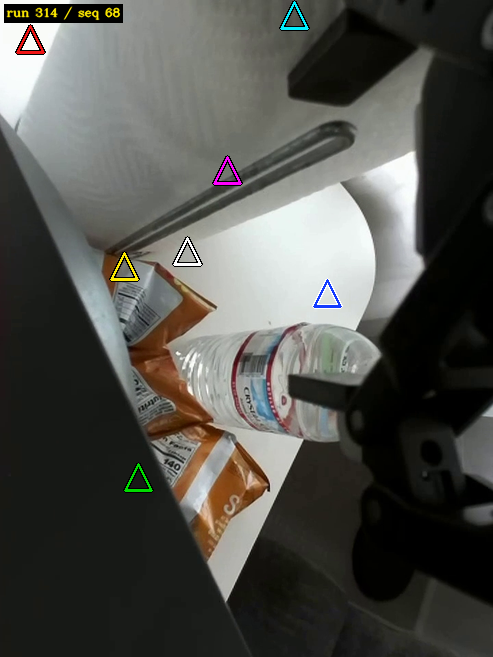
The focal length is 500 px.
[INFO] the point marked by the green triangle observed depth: 5.8 inches
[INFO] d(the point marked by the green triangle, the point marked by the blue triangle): 14.0 inches
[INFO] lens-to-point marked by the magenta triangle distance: 8.0 inches
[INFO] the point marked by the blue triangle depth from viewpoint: 18.8 inches
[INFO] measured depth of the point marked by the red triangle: 13.5 inches
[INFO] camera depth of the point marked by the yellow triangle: 12.0 inches
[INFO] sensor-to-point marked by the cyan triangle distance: 5.4 inches
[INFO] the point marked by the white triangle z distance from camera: 15.4 inches
